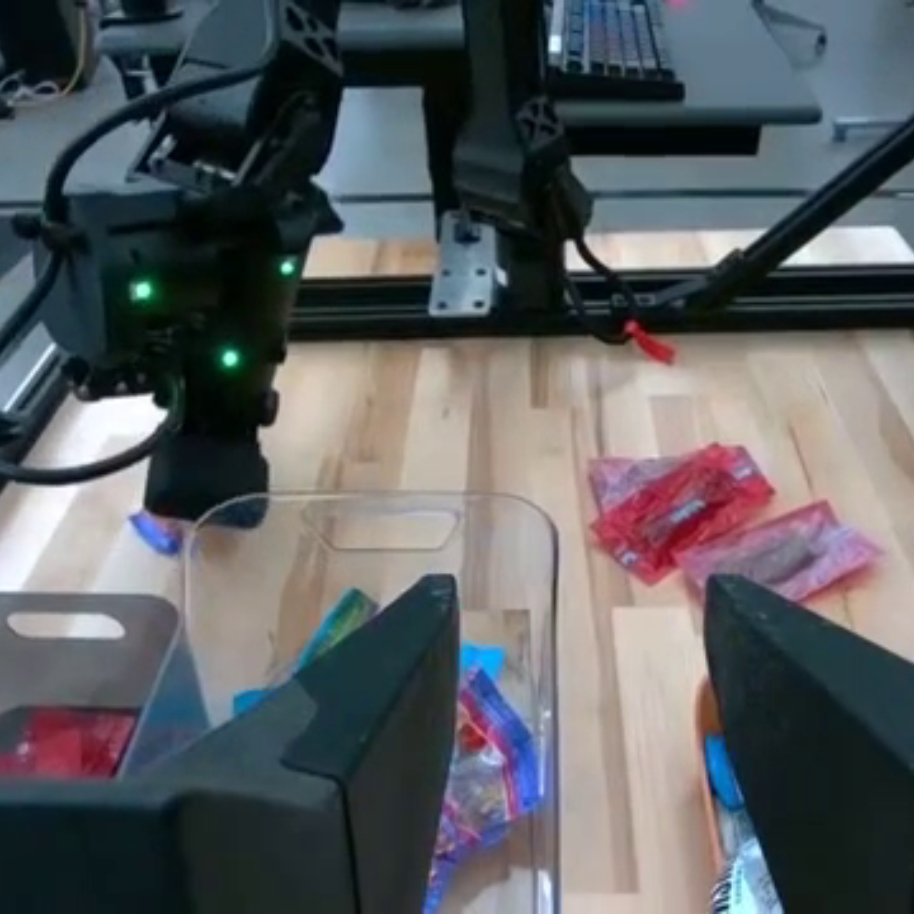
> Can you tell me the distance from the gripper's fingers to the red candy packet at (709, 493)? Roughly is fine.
approximately 0.42 m
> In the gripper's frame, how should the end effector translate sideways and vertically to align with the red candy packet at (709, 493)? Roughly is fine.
0.11 m right, 0.14 m down
